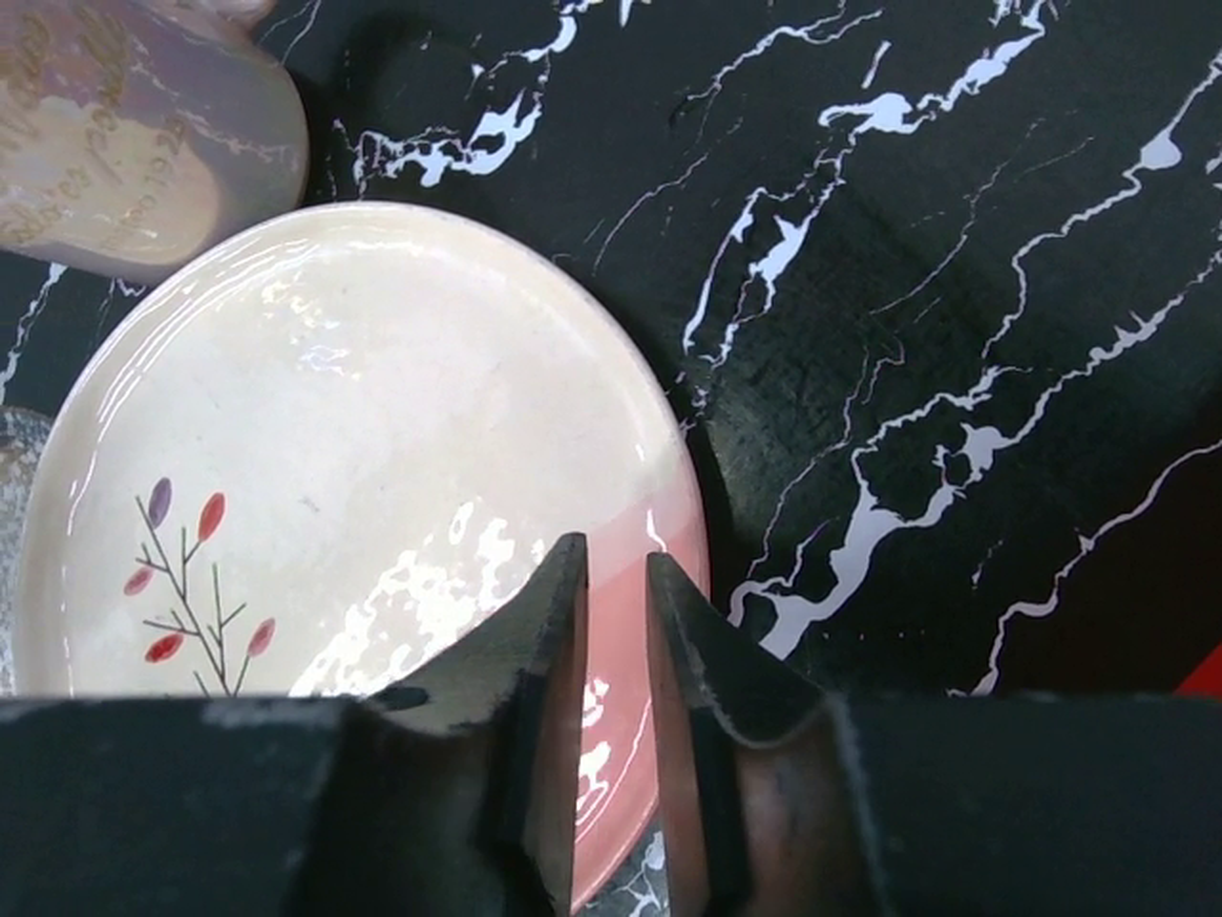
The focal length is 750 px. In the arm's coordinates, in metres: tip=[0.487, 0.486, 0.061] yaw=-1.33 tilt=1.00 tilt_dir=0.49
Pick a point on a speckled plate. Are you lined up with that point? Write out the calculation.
Speckled plate: pixel (337, 438)
Going straight down, the gripper lands at: (657, 558)
Offset right in the picture ~ -0.091 m
Offset up in the picture ~ 0.033 m
Picture right, in the arm's axes = (cos(yaw), sin(yaw)) = (cos(-1.33), sin(-1.33)) = (0.238, -0.971)
Picture up, in the arm's axes = (-sin(yaw), cos(yaw)) = (0.971, 0.238)
Move = offset right * picture right + offset up * picture up = -0.091 * (0.238, -0.971) + 0.033 * (0.971, 0.238) = (0.010, 0.096) m
Goal = tip + move = (0.487, 0.486) + (0.010, 0.096) = (0.497, 0.582) m
Length of the move = sqrt(0.010**2 + 0.096**2) = 0.097 m
Lined up (within 0.02 m)? 0.097 >= 0.02, so no
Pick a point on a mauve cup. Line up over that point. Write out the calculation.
Mauve cup: pixel (155, 142)
Going straight down, the gripper lands at: (657, 558)
Offset right in the picture ~ -0.122 m
Offset up in the picture ~ 0.108 m
Picture right, in the arm's axes = (cos(yaw), sin(yaw)) = (cos(-1.33), sin(-1.33)) = (0.238, -0.971)
Picture up, in the arm's axes = (-sin(yaw), cos(yaw)) = (0.971, 0.238)
Move = offset right * picture right + offset up * picture up = -0.122 * (0.238, -0.971) + 0.108 * (0.971, 0.238) = (0.076, 0.144) m
Goal = tip + move = (0.487, 0.486) + (0.076, 0.144) = (0.563, 0.630) m
Length of the move = sqrt(0.076**2 + 0.144**2) = 0.163 m
Lined up to begin with (within 0.02 m)? 0.163 >= 0.02, so no
